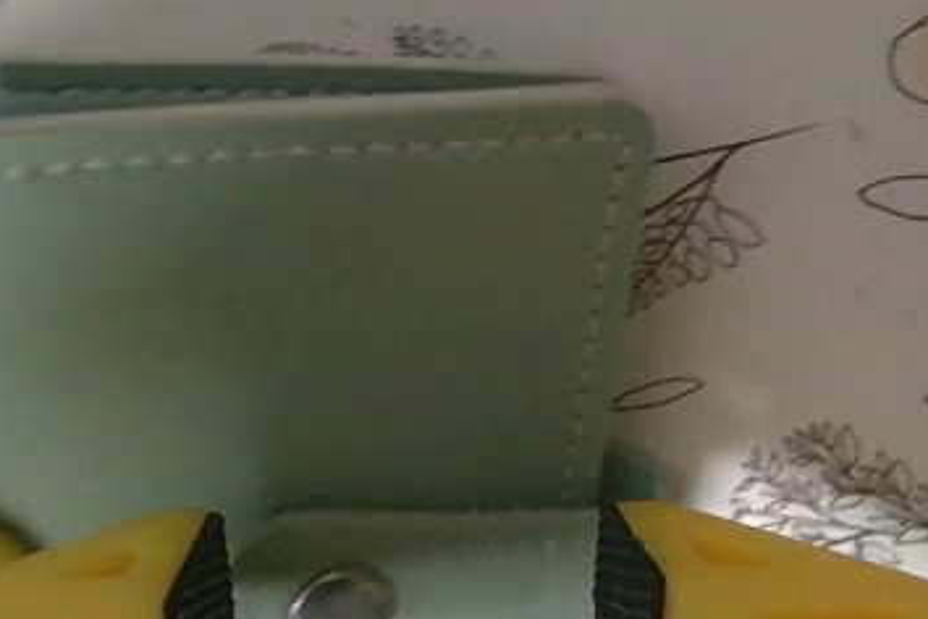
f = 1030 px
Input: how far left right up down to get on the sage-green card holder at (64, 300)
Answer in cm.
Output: Depth aside, aligning with the sage-green card holder needs a move of 2.9 cm left and 2.5 cm up.
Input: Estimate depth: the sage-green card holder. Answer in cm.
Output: From the lens, the sage-green card holder is about 8.6 cm away.
